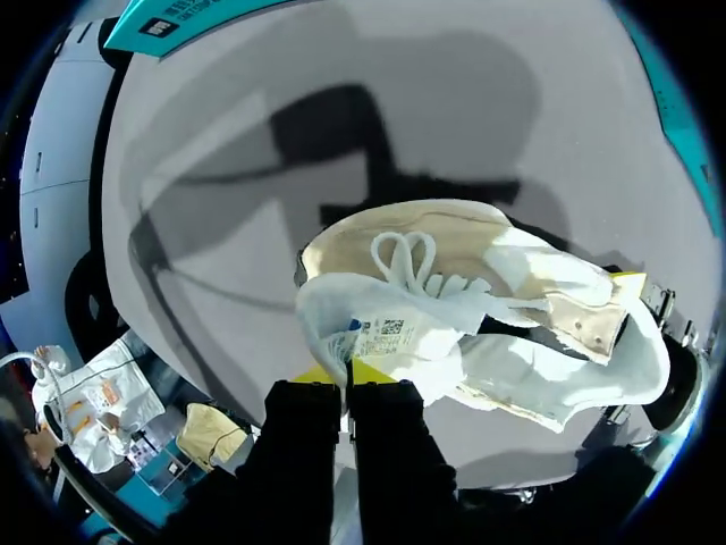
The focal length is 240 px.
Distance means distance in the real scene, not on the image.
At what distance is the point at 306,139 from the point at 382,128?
6.4cm

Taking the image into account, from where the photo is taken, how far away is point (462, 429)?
215 mm

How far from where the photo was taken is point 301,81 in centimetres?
16.0

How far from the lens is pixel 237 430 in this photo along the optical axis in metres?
1.15

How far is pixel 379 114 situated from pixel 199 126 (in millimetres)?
213

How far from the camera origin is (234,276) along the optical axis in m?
0.24

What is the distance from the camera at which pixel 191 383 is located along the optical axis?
1.179 feet

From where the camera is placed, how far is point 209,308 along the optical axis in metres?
0.27

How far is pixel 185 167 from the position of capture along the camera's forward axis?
21.9cm

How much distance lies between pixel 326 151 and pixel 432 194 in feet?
0.30

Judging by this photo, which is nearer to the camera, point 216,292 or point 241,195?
point 241,195

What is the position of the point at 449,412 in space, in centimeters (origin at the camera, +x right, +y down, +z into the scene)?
(10.2, 15.2, 21.2)

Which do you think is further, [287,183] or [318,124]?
[287,183]

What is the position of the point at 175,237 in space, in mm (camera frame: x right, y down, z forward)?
(-240, -45, 254)

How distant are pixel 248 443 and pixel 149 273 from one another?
97.1 cm

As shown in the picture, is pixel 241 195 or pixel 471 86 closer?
pixel 471 86

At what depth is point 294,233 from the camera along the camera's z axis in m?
0.20

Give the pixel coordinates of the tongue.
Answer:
(387,329)
